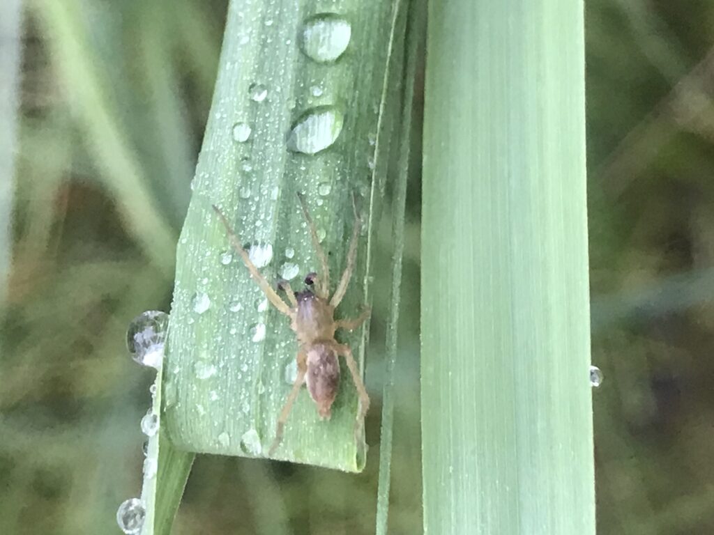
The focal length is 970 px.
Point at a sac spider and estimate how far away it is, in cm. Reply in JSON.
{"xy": [314, 326], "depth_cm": 5.0}
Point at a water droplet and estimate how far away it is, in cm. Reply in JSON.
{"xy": [148, 337], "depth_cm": 5.6}
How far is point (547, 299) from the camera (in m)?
0.046
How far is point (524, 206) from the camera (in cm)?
4.7
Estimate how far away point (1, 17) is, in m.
0.065
